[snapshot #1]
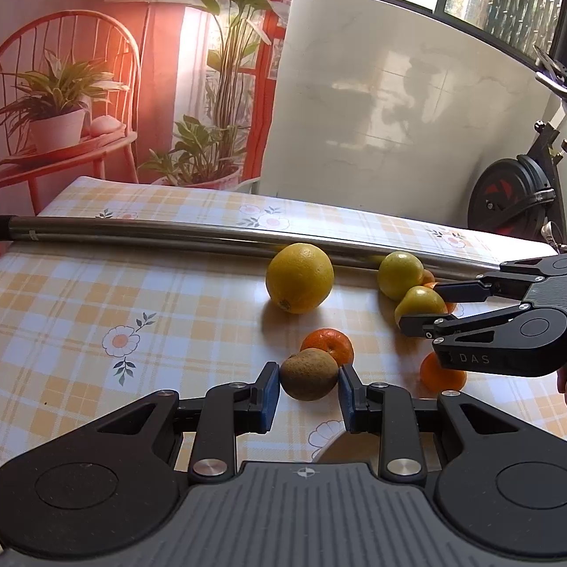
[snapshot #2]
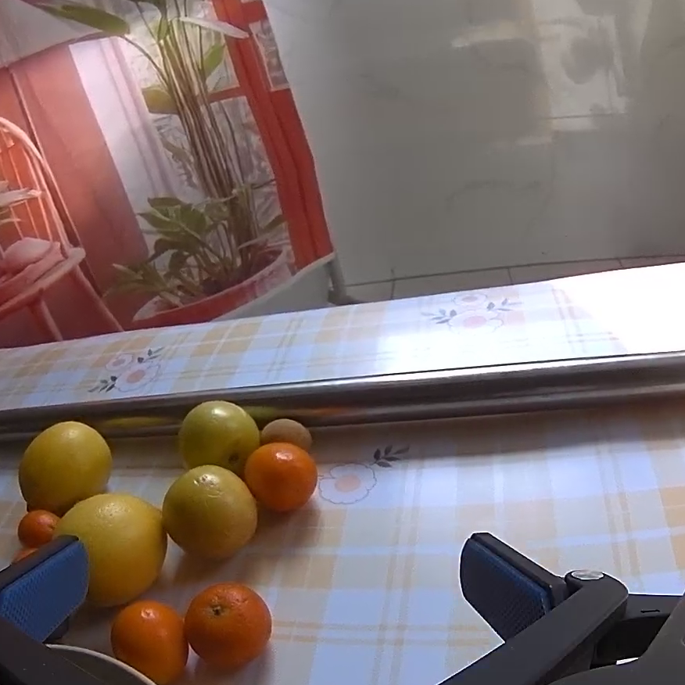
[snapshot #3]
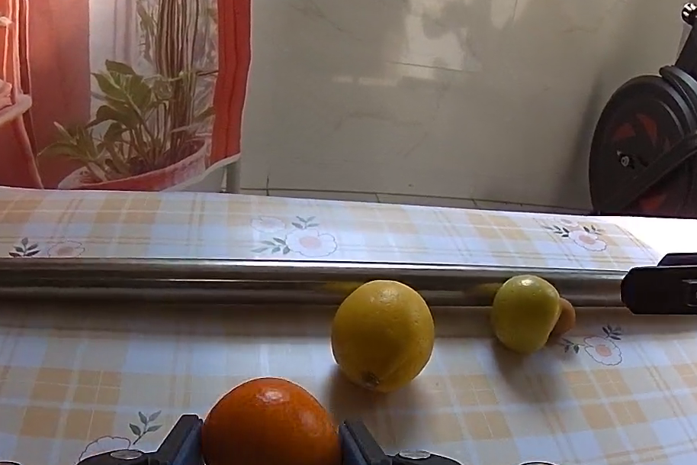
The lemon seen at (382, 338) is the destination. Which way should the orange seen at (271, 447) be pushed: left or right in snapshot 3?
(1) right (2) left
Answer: 1
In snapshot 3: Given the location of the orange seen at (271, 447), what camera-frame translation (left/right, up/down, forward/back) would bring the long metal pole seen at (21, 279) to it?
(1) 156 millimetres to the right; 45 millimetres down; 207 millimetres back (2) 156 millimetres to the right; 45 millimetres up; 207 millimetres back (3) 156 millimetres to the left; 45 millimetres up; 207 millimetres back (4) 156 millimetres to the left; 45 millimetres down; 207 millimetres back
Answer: 1
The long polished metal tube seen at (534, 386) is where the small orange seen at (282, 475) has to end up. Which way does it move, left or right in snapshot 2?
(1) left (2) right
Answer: 2
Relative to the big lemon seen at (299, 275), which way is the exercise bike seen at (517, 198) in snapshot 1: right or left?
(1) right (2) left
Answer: 1
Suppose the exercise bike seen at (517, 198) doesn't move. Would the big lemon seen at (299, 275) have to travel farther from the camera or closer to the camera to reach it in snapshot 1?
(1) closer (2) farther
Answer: 2
